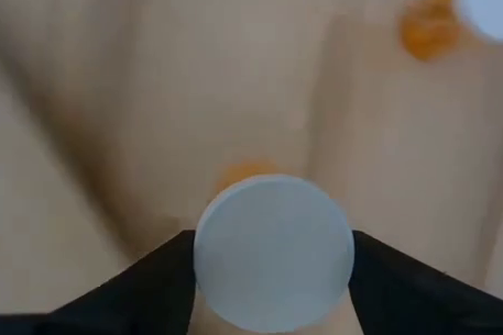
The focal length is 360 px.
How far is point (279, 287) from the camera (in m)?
0.098
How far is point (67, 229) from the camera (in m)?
0.182
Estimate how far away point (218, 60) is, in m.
0.213
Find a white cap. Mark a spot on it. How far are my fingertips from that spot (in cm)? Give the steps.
Where the fingertips would meet: at (276, 251), depth: about 11.0 cm
White cap: at (274, 238), depth: about 9.6 cm
Forward = object depth - fingertip depth = 9.6 - 11.0 = -1.4 cm
Right of the fingertips: about -0.2 cm
Down from the fingertips: about -0.6 cm
Straight-line distance = sqrt(forward^2 + right^2 + down^2) = sqrt((-1.4)^2 + (-0.2)^2 + (-0.6)^2) = 1.5 cm
